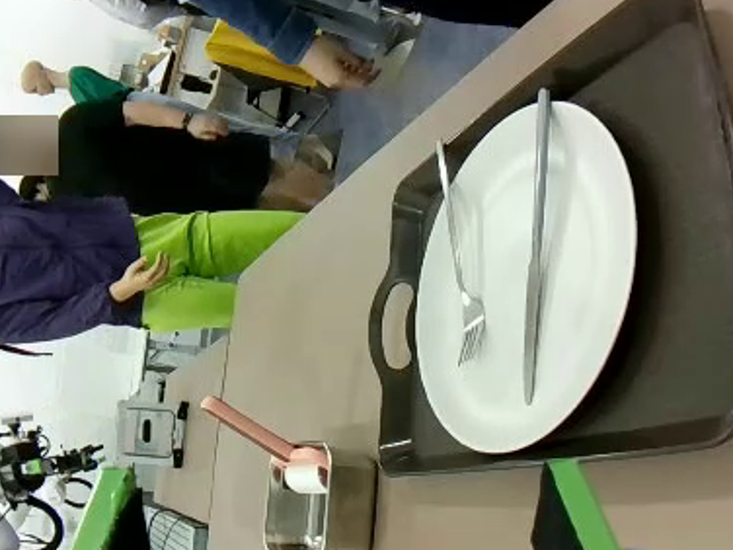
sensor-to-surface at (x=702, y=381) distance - 0.354 m
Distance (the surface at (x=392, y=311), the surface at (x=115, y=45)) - 4.927 m
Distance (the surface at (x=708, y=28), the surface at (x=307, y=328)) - 0.682 m
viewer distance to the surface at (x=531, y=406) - 0.466 m
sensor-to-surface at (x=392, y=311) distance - 0.730 m
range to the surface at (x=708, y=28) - 0.366 m
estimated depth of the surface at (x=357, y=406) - 0.754 m
